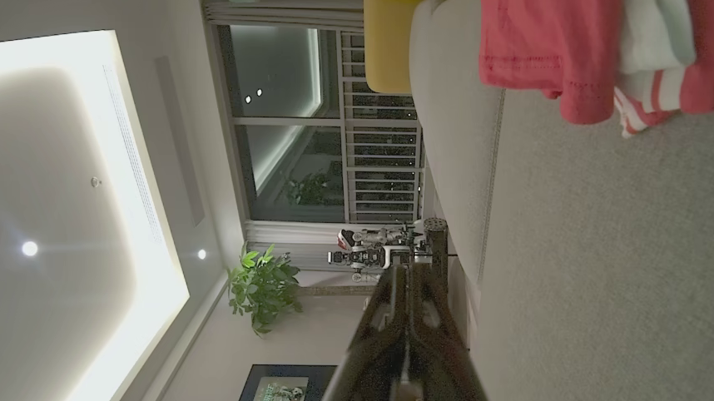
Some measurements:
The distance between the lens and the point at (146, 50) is 3.44 m.
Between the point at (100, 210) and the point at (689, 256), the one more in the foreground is the point at (689, 256).
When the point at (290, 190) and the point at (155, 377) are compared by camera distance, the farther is the point at (290, 190).
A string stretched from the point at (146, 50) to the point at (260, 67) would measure 1.03 m.
